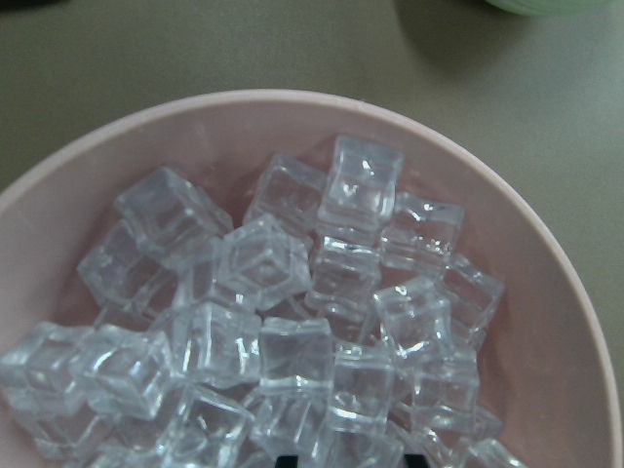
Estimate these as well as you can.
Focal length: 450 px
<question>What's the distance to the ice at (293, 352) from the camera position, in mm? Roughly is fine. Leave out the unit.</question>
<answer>150</answer>
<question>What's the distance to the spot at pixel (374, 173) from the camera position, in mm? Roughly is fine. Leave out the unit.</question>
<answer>149</answer>
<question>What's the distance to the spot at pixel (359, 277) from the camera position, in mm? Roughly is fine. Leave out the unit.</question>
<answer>157</answer>
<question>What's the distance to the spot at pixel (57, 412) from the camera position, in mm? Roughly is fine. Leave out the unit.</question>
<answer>141</answer>
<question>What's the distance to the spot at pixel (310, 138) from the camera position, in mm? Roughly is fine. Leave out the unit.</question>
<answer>141</answer>
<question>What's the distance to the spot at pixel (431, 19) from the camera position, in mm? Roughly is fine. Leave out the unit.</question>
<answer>246</answer>
